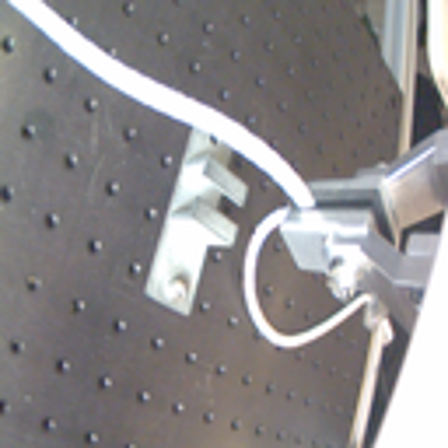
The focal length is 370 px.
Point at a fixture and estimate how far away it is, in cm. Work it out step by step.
Location: (194, 229)
Opposite edges: (169, 216), (236, 236)
Apparent span = √((236 − 169)² + (236 − 216)²) = 70 px
True span ≈ 3.8 cm
Depth = focal length × true span / apparent span = 370 × 3.8 / 70 = 20.1 cm
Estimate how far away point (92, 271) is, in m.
0.185
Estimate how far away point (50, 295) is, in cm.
17.2
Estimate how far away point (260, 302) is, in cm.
25.9
